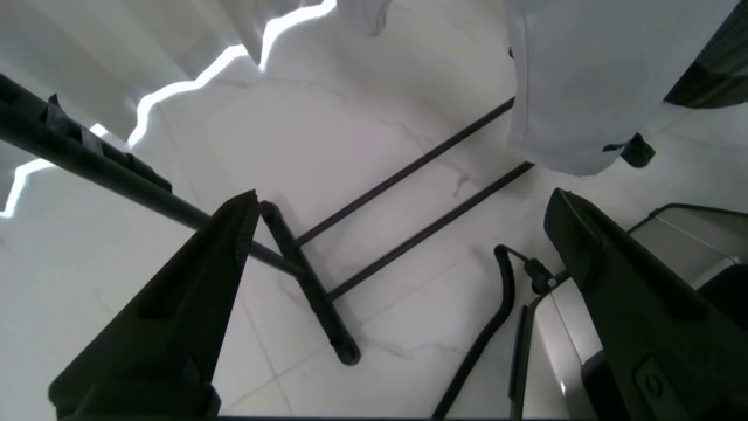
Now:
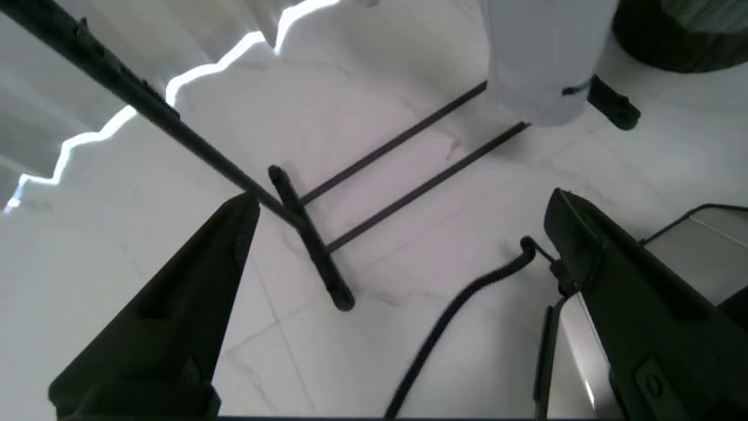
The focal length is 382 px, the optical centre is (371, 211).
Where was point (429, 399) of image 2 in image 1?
out of view
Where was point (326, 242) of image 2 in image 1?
[327, 289]
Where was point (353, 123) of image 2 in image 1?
[351, 152]
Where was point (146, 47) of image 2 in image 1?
[113, 64]
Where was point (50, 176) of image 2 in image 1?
[4, 207]
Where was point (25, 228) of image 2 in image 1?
out of view
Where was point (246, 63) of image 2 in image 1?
[227, 80]
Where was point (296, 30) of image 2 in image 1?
[282, 44]
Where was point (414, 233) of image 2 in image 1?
[422, 278]
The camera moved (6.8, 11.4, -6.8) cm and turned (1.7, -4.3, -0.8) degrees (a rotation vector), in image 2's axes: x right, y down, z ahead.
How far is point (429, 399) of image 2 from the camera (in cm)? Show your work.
Match in image 1: out of view, so can't triangulate
Estimated depth ≈ 71.4 cm
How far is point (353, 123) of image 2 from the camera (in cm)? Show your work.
Match in image 1: (351, 152)
Lens distortion: small
With the camera's turn undone = (351, 152) rotated by (-1.7, 4.3, 0.8) degrees = (380, 164)
Parallax in y = 164 - 123 = 41 px
Pixels from centre = 164 - 211 = -47 px
Depth = (focal length * move down - pixels from centre * move ahead) / parallax = (382 * 11.4 - (-47) * (-6.8)) / 41 = (4354.8 - 319.6) / 41 = 4035.2 / 41 = 98.4 cm
